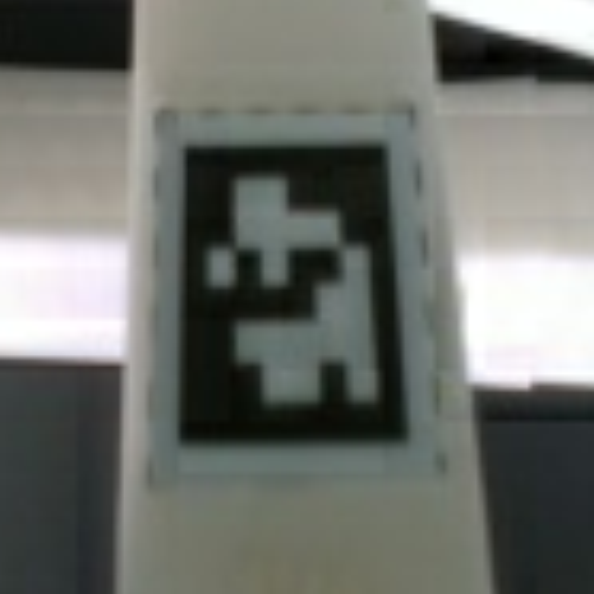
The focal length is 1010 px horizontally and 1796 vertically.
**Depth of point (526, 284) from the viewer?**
20.1 centimetres.

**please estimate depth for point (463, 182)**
20.7 centimetres.

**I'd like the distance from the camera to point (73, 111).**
21.4 centimetres.

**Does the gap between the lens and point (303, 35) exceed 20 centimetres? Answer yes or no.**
No.

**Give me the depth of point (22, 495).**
28.2 centimetres.

